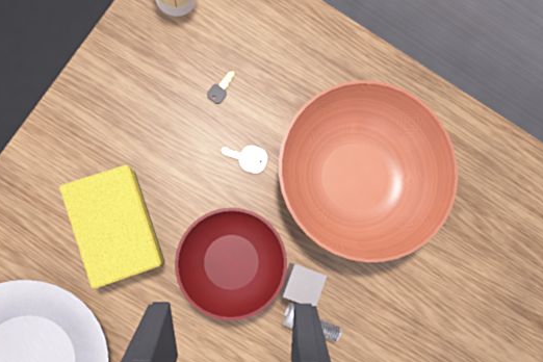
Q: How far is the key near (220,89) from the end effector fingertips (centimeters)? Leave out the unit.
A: 33.2
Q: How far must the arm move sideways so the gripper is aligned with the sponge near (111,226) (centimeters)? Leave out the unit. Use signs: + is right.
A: -13.6
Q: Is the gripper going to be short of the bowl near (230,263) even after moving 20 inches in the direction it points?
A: No.
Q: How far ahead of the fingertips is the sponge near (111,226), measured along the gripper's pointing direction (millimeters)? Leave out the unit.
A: 215
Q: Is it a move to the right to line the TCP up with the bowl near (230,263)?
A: No.
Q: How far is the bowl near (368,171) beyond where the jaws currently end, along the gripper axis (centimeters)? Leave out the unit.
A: 29.2
